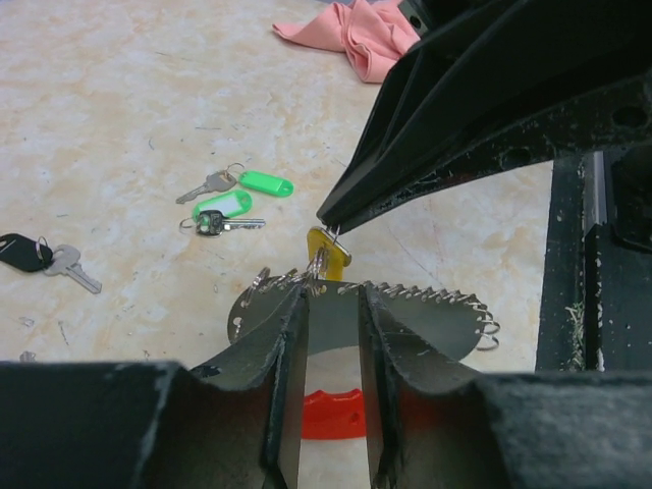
Say whether the green tag located at (x=275, y=185) is left of the gripper. Yes or no? Yes
How far ahead of the fingertips, along the approach axis, is the black key located at (x=23, y=254), in inches? Digits only. 3.4
Distance between end-effector fingertips and the yellow key tag located at (x=320, y=238), in inches? Digits only. 1.5
How far does the arm still need to advance before the fingertips are even with the green tag located at (x=275, y=185), in inches? Digits only. 7.0
